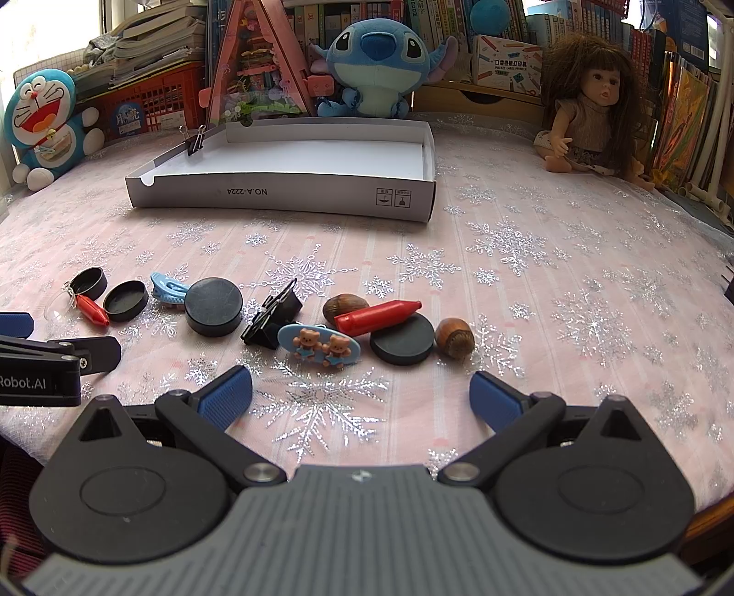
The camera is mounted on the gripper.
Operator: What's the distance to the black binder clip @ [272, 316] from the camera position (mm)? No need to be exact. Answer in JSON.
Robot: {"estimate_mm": 167}
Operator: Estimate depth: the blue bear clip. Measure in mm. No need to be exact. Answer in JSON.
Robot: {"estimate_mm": 159}
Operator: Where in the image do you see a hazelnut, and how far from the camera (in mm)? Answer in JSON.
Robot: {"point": [454, 337], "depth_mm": 161}
